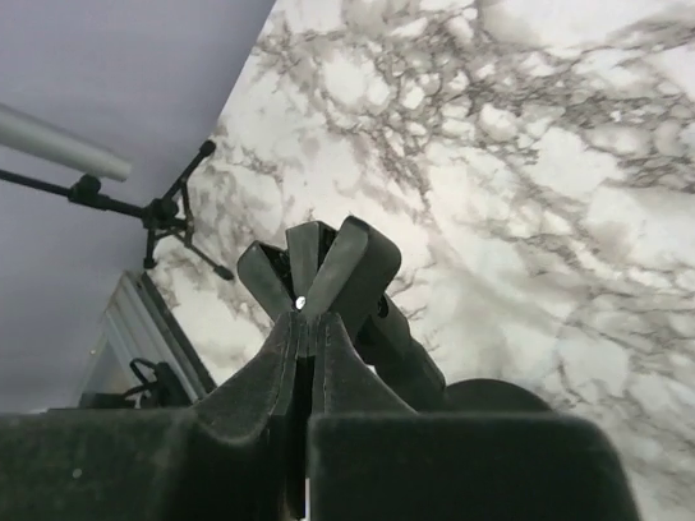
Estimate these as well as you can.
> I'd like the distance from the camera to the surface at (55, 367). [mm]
750
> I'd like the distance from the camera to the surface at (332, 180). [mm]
490
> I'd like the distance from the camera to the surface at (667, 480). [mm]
273
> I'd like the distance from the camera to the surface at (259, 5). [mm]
661
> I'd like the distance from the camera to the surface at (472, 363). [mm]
359
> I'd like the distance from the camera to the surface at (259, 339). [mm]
513
